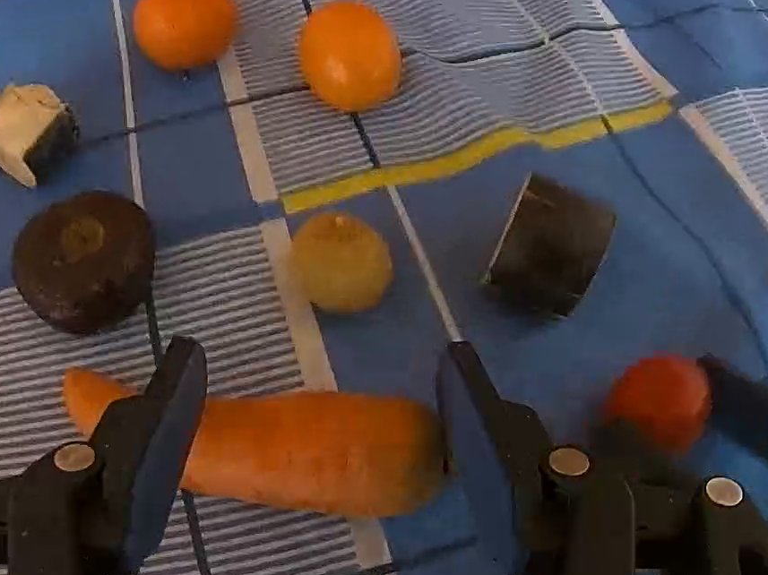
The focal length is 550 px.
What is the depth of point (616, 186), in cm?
17.0
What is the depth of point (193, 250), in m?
0.16
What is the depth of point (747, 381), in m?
0.10
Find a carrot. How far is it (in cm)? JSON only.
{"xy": [350, 454], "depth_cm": 10.7}
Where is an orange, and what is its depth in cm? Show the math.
Pixel: (350, 62)
Opposite edges: (301, 67), (396, 43)
Size in the image = sqrt((396 - 301)**2 + (67 - 43)**2) = 98 px
Actual size ~ 3.3 cm
Distance = focal length * actual size / size in the image = 550 * 3.3 / 98 = 18.5 cm
